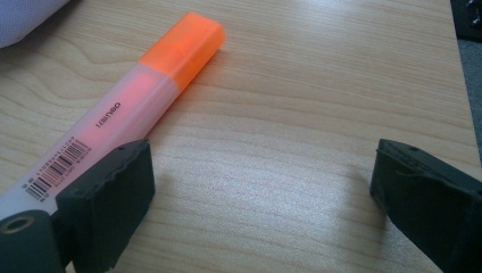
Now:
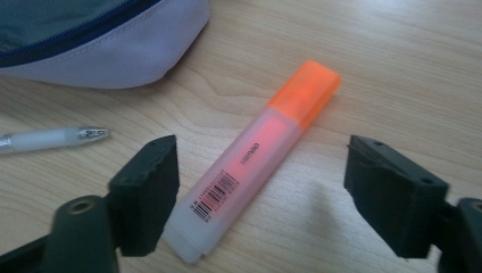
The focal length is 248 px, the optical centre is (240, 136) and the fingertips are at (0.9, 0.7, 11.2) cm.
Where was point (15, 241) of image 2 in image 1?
out of view
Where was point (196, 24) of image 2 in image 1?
out of view
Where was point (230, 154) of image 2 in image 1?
[84, 118]
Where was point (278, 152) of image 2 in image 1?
[146, 110]
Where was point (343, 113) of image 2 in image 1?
[234, 68]
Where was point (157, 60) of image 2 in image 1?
out of view
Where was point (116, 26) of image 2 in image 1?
out of view
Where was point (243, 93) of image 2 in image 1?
[123, 59]
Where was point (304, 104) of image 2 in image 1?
[179, 56]
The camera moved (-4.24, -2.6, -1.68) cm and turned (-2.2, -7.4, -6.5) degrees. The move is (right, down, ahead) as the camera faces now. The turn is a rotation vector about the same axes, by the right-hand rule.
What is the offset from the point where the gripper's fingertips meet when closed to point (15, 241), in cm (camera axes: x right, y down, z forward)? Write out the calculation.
Same point in image 1: out of view, so can't triangulate
Estimated depth ~ 12.5 cm
Right of the camera = (x - centre x) * depth / focal length = (15 - 240) * 12.5 / 248 = -11.3 cm
Down from the camera = (y - centre y) * depth / focal length = (241 - 136) * 12.5 / 248 = 5.3 cm
Offset = (right, down, depth) - fingertips = (-11.3, 5.3, 12.5) - (0.9, 0.7, 11.2) = (-12.2, 4.6, 1.3) cm
Between the fingers? no
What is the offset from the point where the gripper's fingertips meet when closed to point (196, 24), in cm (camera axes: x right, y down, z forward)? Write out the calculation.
Same point in image 1: out of view, so can't triangulate
Estimated depth ~ 16.1 cm
Right of the camera = (x - centre x) * depth / focal length = (196 - 240) * 16.1 / 248 = -2.9 cm
Down from the camera = (y - centre y) * depth / focal length = (24 - 136) * 16.1 / 248 = -7.3 cm
Offset = (right, down, depth) - fingertips = (-2.9, -7.3, 16.1) - (0.9, 0.7, 11.2) = (-3.8, -8.0, 4.9) cm
Between the fingers? no
